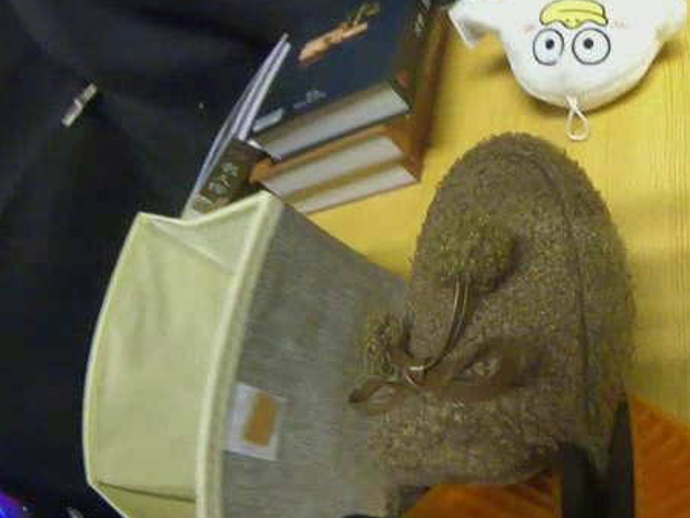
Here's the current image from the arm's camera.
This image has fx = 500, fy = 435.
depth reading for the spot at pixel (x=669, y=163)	298 mm
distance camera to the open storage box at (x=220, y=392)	234 mm
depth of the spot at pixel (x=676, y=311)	255 mm
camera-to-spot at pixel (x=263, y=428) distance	249 mm
